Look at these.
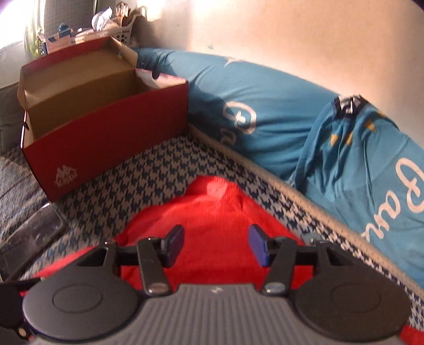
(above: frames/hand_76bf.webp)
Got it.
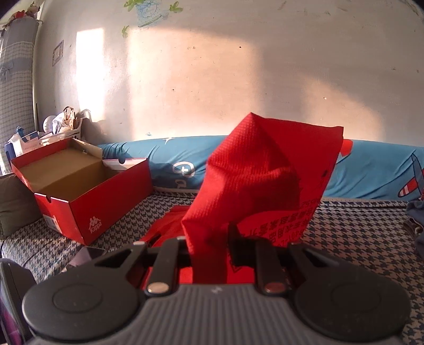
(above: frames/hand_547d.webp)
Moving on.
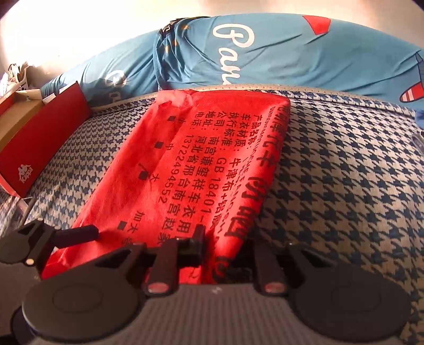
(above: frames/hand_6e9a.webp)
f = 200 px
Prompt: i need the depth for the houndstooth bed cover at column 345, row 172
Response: Depth: 192 mm.

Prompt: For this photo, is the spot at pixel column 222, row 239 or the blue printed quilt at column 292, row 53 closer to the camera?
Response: The spot at pixel column 222, row 239 is closest.

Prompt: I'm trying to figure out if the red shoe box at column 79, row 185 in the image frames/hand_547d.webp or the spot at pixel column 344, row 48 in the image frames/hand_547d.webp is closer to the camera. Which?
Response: The spot at pixel column 344, row 48 in the image frames/hand_547d.webp is closer.

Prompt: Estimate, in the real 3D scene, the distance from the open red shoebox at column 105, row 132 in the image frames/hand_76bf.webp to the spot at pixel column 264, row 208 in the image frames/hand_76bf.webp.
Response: It's about 282 mm.

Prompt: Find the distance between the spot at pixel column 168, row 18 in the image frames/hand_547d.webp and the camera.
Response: It's about 555 mm away.

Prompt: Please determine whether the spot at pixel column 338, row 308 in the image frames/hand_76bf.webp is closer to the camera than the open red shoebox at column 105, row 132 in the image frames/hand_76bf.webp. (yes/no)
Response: yes

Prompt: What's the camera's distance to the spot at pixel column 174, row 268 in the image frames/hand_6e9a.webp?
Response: It's roughly 66 mm from the lens.

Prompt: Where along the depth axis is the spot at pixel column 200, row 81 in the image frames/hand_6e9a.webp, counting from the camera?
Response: I'd say 377 mm.

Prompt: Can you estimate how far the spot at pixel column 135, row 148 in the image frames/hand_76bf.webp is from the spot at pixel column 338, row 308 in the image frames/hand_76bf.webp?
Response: Roughly 382 mm in a straight line.

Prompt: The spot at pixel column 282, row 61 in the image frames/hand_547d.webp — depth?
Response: It's about 509 mm away.

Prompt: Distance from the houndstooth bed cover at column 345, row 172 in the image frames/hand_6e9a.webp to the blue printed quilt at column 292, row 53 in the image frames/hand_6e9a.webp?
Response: Best guess: 261 mm.

